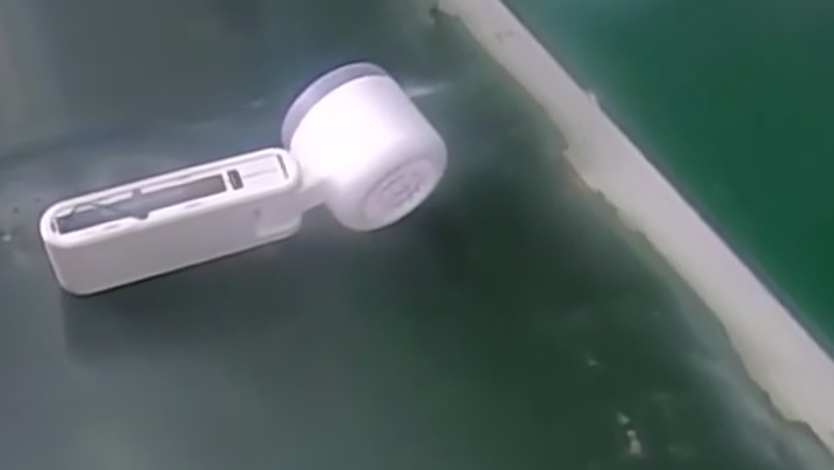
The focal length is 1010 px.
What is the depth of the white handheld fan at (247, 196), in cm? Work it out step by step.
Edges: (62, 287), (425, 115)
Real size ≈ 17.1 cm
Size in pixels = √((425 − 62)² + (287 − 115)²) = 402 px
Distance = focal length × real size ÷ size in pixels = 1010 × 17.1 ÷ 402 = 43.0 cm
